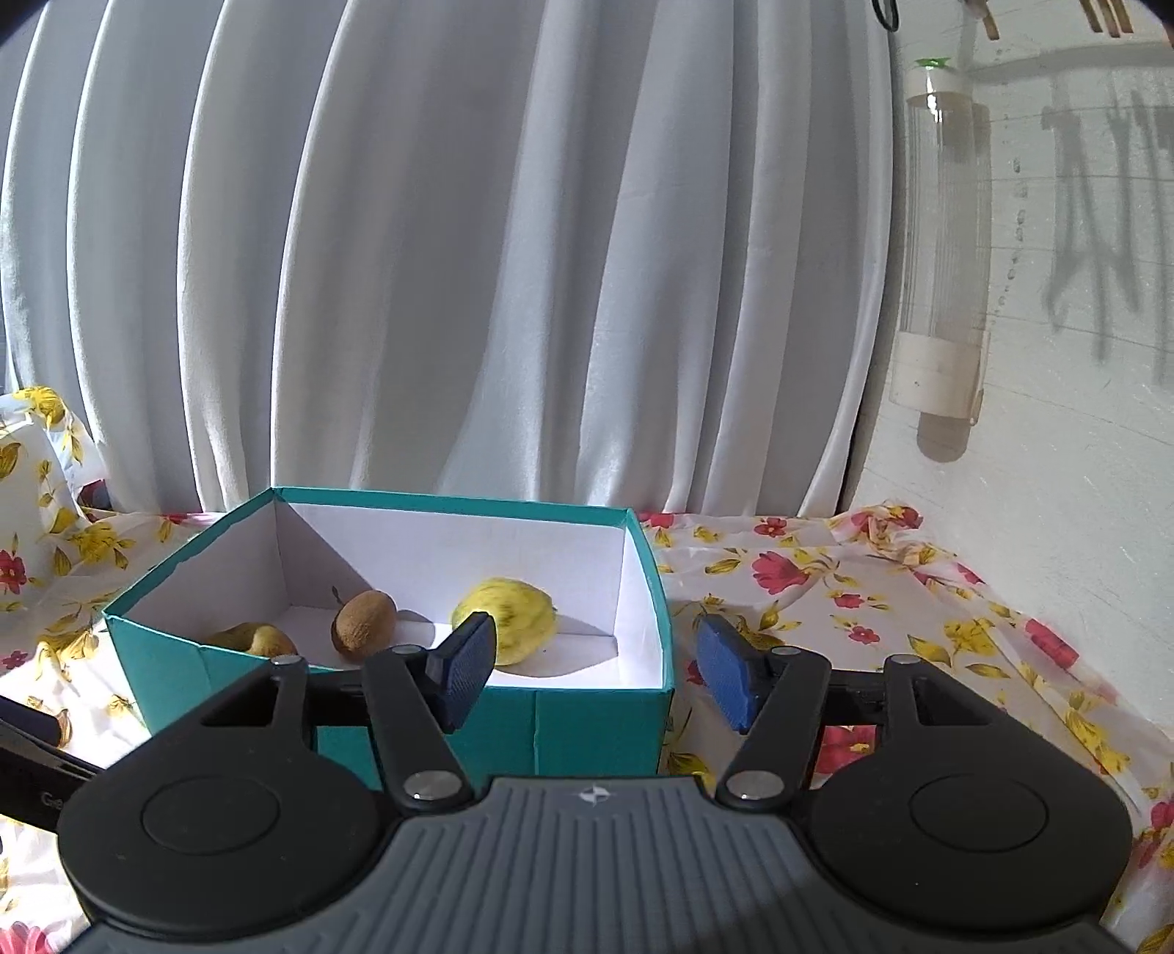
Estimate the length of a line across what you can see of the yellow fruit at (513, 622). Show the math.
Real size ~ 6.1 cm
Endpoints: (474, 588), (540, 646)
Size in pixels = sqrt((540 - 474)**2 + (646 - 588)**2) = 88 px
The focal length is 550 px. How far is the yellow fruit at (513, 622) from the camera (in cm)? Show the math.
Distance from the camera = focal length * real size / size in pixels = 550 * 6.1 / 88 = 38.1 cm
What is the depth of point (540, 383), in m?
0.571
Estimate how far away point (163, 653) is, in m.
0.189
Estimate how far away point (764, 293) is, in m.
0.569
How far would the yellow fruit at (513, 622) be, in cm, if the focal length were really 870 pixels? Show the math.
Distance from the camera = focal length * real size / size in pixels = 870 * 6.1 / 88 = 60.3 cm
